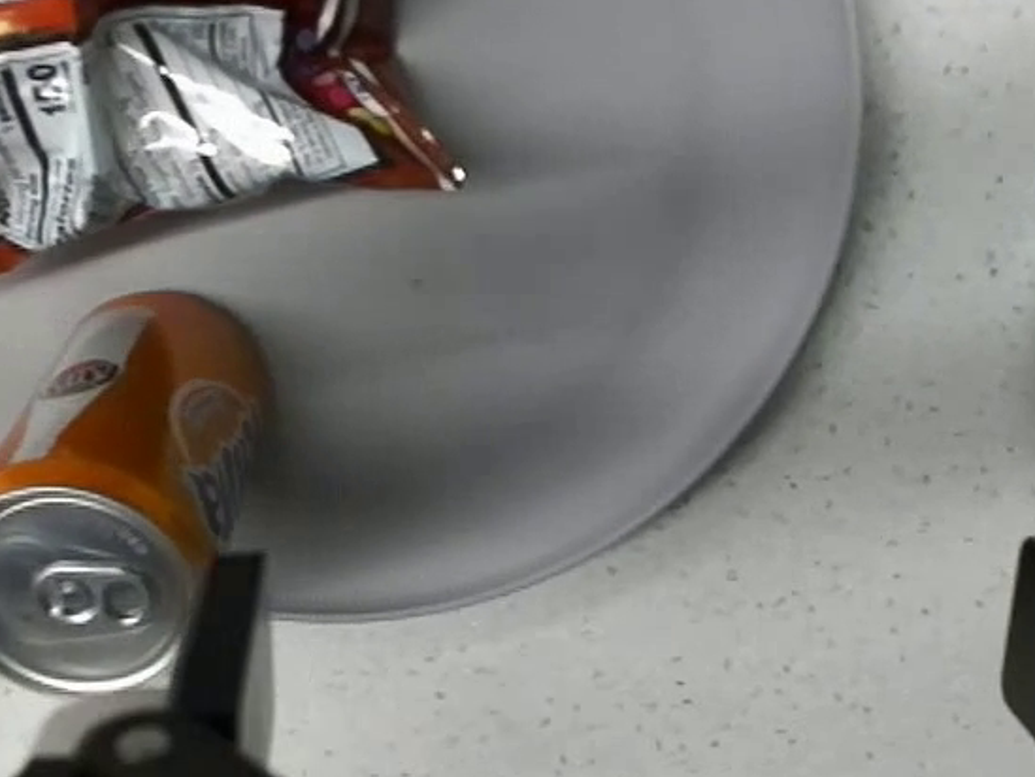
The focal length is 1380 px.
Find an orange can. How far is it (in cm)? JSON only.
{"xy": [163, 385], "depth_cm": 31.7}
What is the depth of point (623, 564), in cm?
40.0
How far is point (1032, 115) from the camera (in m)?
0.336
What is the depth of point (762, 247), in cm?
34.8
